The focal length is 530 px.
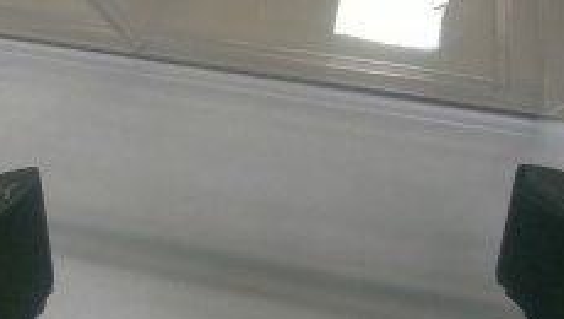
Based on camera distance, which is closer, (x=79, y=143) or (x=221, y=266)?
(x=221, y=266)

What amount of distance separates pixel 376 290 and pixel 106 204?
0.077 meters

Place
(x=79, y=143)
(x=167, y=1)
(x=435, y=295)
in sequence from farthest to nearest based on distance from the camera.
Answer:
(x=167, y=1) > (x=79, y=143) > (x=435, y=295)

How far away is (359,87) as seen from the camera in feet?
0.580

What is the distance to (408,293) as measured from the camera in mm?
136

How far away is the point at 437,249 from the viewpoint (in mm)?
144

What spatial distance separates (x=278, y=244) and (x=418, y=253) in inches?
1.45

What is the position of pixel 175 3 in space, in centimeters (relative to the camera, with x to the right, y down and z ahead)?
(-3.9, -5.6, 19.3)

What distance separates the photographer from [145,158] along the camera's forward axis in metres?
0.156

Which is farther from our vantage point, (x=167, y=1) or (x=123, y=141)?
(x=167, y=1)

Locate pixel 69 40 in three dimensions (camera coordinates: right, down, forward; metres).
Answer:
(-0.074, -0.041, 0.182)

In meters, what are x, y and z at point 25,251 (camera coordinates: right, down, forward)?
(-0.040, 0.014, 0.080)

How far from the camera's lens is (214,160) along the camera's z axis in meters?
0.157

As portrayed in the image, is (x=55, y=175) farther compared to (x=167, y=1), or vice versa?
(x=167, y=1)

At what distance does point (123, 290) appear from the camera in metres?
0.132

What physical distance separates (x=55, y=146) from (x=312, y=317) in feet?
0.300

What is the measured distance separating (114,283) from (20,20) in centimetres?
11.1

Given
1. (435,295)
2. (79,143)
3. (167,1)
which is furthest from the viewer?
(167,1)

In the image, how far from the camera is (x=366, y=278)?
0.138 m

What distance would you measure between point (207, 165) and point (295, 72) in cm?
4.6

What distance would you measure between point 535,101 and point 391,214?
6.1 centimetres

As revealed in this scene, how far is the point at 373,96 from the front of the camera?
174 mm

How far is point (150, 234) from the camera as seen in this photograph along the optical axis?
14.2 centimetres
